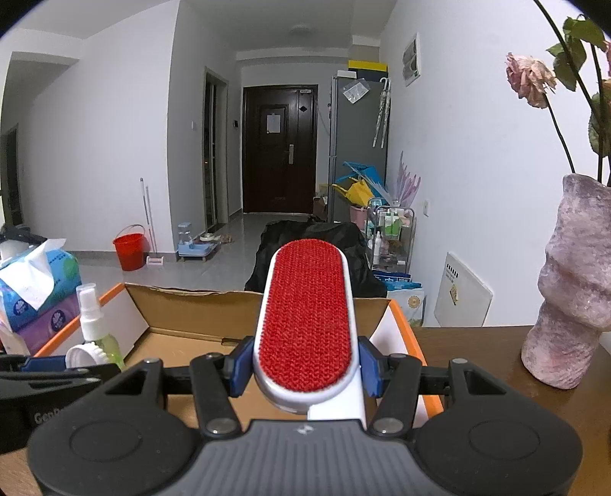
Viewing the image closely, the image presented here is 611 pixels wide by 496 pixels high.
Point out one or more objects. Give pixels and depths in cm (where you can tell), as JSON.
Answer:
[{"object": "vase", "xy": [573, 290]}, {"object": "lint brush", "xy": [307, 317], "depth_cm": 14.2}]

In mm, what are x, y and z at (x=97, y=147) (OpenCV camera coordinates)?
(-2128, -1298, 2090)

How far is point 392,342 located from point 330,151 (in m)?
2.615

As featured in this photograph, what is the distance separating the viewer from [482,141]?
83.9 cm

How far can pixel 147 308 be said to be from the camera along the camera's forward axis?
1.053ft

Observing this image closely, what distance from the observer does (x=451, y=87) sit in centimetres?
100.8

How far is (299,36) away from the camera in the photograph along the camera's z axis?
2851mm

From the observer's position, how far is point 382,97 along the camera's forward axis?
89.07 inches

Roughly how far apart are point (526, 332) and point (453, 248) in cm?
89.4

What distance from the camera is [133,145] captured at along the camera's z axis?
210.1 cm

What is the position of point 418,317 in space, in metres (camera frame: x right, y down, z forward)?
(0.611, 0.231, 1.463)

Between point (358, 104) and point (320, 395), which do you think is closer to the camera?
point (320, 395)

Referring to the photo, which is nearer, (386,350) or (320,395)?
(320,395)

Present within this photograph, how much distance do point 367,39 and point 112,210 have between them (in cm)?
345.4

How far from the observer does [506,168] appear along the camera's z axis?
0.711m

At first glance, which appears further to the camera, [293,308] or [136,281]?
[136,281]

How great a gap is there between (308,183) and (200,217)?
1.920 m

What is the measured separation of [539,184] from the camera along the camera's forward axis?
0.559 metres
